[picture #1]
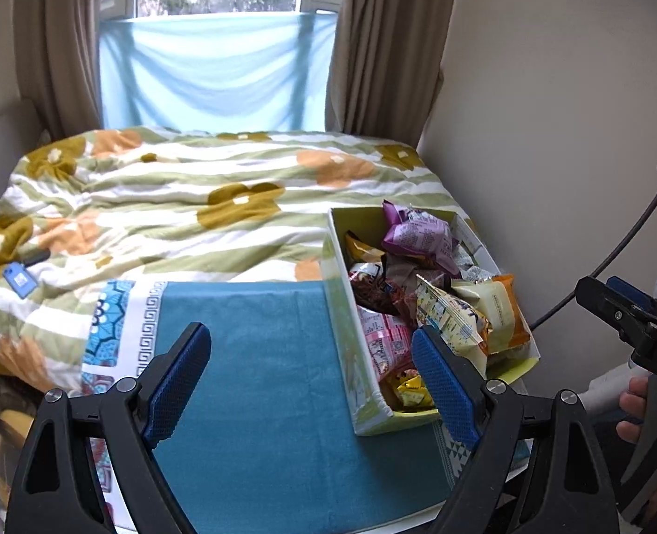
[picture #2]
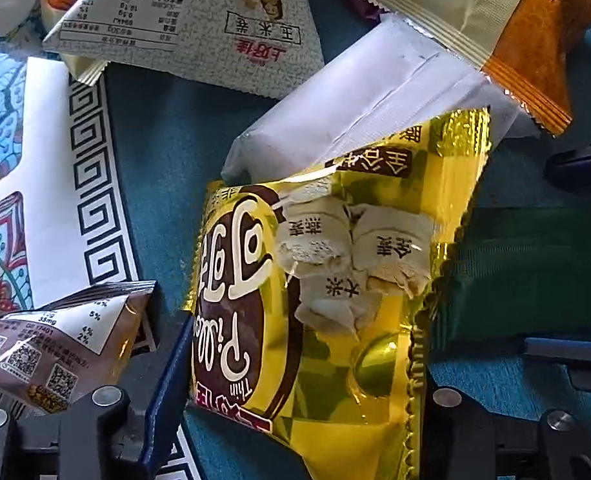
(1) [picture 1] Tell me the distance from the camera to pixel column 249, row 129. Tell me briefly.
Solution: Maybe 133.1 centimetres.
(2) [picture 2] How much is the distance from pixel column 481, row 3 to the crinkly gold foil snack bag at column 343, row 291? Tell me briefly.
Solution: Roughly 11.9 centimetres in a straight line.
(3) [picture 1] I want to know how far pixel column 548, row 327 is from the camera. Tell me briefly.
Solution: 70.2 centimetres or so.
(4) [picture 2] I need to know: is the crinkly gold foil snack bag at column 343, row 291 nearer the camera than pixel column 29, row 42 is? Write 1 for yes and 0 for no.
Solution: 1
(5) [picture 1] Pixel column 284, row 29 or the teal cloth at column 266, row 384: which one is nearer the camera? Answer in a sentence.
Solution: That would be the teal cloth at column 266, row 384.
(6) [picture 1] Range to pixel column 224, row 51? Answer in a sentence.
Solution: Its depth is about 100.9 centimetres.
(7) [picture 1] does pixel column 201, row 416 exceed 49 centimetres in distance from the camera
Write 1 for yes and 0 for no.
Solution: 0
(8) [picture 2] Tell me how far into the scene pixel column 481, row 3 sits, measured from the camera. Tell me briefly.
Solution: Looks like 11.4 centimetres.
